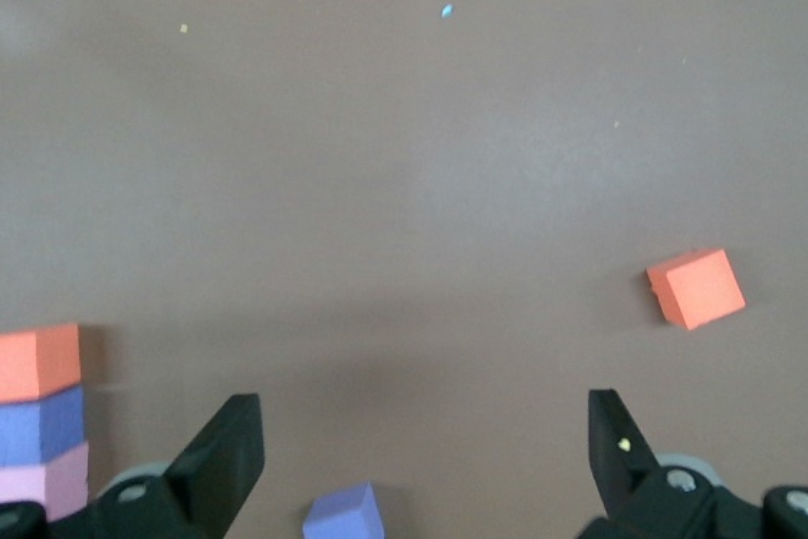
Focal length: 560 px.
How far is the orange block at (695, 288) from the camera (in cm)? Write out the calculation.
Real size ≈ 7.5 cm
Opposite edges: (660, 302), (733, 274)
Size in pixels = √((733 − 660)² + (302 − 274)²) = 78 px
Distance = focal length × real size ÷ size in pixels = 560 × 7.5 ÷ 78 = 53.8 cm
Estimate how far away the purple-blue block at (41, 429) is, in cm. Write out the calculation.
Real size ≈ 6.0 cm
Opposite edges: (40, 400), (43, 463)
Size in pixels = √((43 − 40)² + (463 − 400)²) = 63 px
Distance = focal length × real size ÷ size in pixels = 560 × 6.0 ÷ 63 = 53.3 cm
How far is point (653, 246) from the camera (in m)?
0.596
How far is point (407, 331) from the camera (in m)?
0.593
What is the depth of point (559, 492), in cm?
58.5
